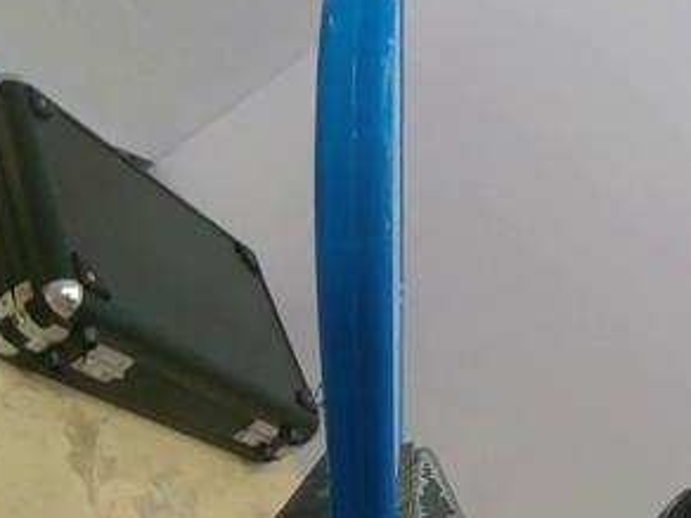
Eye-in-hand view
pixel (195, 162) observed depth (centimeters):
99
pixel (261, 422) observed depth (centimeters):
69
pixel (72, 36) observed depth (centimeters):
78
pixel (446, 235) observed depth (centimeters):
87
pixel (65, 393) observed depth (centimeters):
58
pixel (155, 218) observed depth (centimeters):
70
